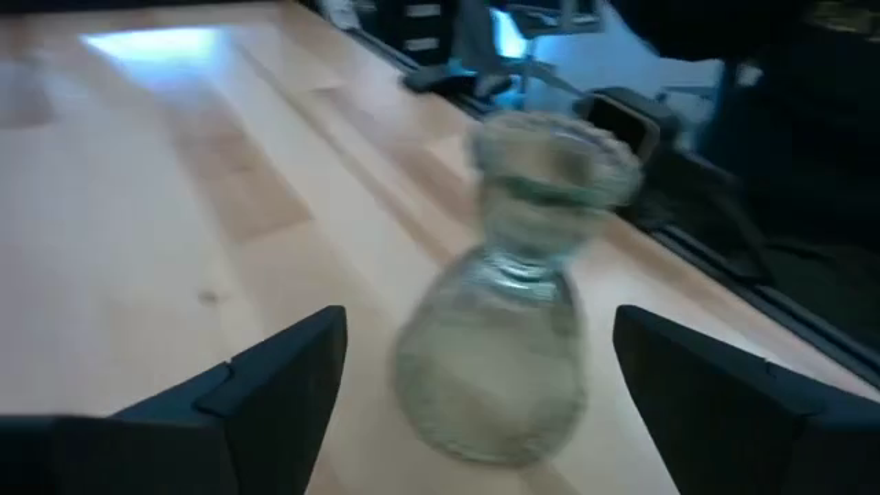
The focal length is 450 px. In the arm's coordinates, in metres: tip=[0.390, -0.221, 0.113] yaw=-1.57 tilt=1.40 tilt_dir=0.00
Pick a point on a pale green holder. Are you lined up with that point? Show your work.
Pale green holder: pixel (512, 297)
Spot straight below the gripper: (477, 473)
Offset right in the picture ≈ 0.010 m
Offset up in the picture ≈ 0.019 m
Picture right, in the arm's axes = (cos(yaw), sin(yaw)) = (cos(-1.57), sin(-1.57)) = (0.001, -1.000)
Picture up, in the arm's axes = (-sin(yaw), cos(yaw)) = (1.000, 0.001)
Move = offset right × picture right + offset up × picture up = 0.010 × (0.001, -1.000) + 0.019 × (1.000, 0.001) = (0.019, -0.010) m
Target = tip + move = (0.390, -0.221) + (0.019, -0.010) = (0.409, -0.231) m
Length of the move = √(0.019² + (-0.010)²) = 0.021 m
Lined up (within 0.02 m)? 0.021 ≥ 0.02, so no
